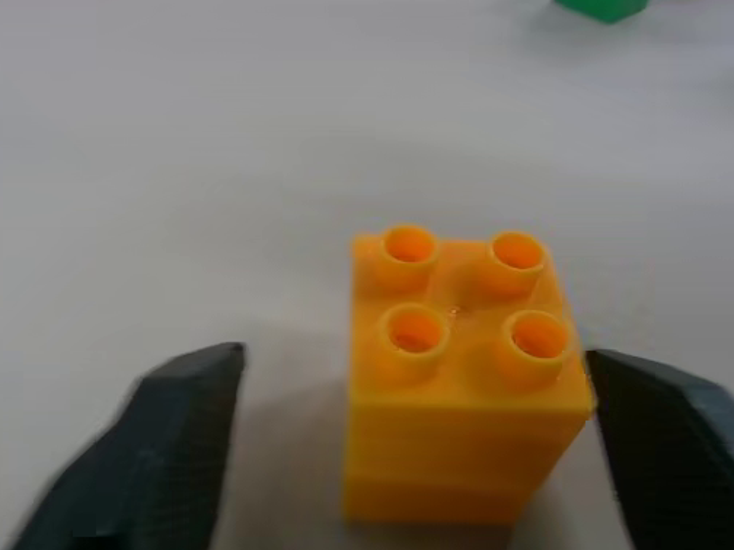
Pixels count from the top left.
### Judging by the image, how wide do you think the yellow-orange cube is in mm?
32

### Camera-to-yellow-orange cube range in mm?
79

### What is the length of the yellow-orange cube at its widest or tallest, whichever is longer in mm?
48

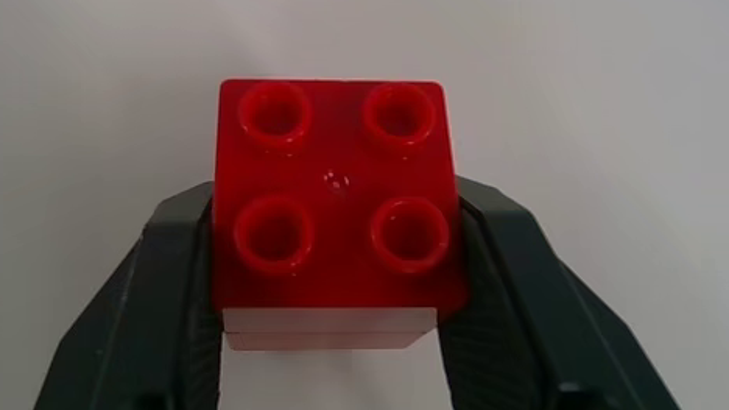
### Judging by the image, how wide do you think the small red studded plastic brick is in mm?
31

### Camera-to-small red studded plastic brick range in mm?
78

